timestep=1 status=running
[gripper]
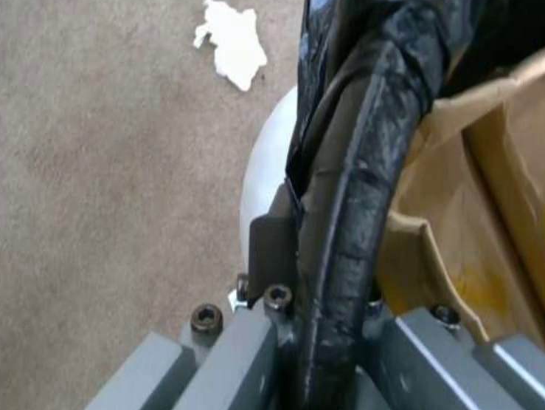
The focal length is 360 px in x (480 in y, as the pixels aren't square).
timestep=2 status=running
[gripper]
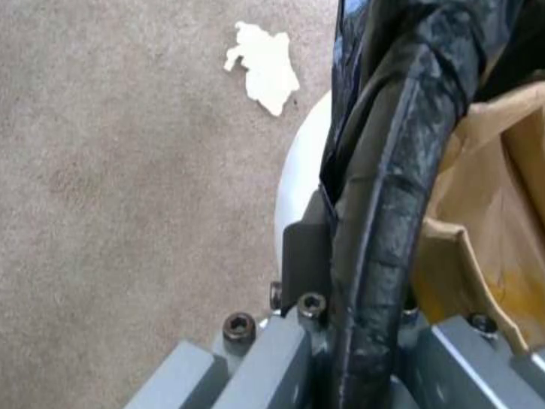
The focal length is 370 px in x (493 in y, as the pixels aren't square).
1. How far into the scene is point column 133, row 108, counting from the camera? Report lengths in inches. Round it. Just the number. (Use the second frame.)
18
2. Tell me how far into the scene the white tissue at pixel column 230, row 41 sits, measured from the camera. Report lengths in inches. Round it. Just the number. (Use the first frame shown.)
21
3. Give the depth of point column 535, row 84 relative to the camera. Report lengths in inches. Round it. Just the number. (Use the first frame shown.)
4
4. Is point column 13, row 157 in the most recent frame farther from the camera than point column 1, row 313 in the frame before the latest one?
Yes.
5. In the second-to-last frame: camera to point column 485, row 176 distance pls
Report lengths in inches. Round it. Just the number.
5
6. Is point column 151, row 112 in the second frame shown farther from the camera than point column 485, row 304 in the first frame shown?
Yes.
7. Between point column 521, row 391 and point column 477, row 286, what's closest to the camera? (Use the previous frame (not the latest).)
point column 521, row 391
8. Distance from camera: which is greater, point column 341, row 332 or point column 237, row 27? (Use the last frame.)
point column 237, row 27
